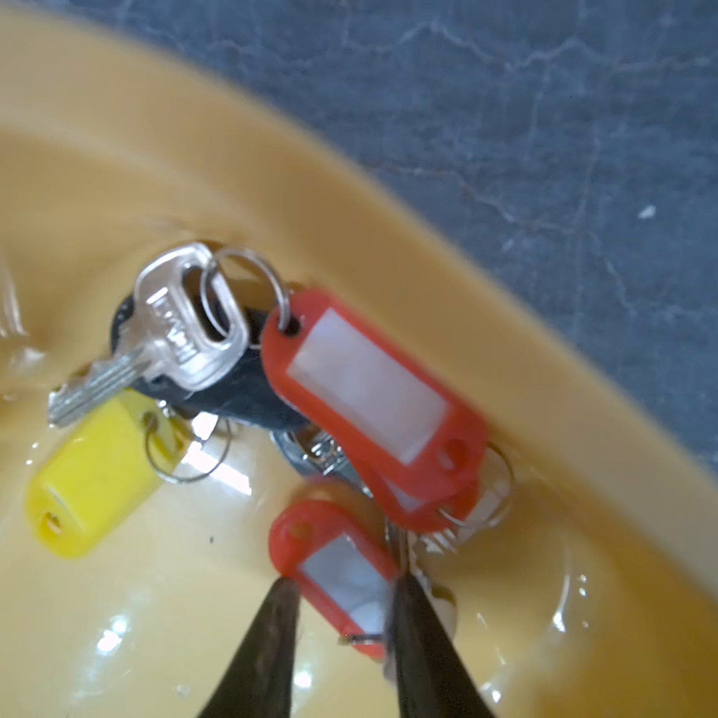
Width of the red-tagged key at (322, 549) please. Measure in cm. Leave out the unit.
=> 2.0
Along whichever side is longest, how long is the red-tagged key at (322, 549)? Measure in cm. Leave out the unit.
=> 3.2
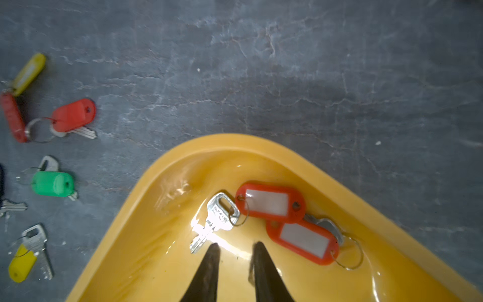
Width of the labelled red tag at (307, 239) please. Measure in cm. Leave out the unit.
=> 2.2
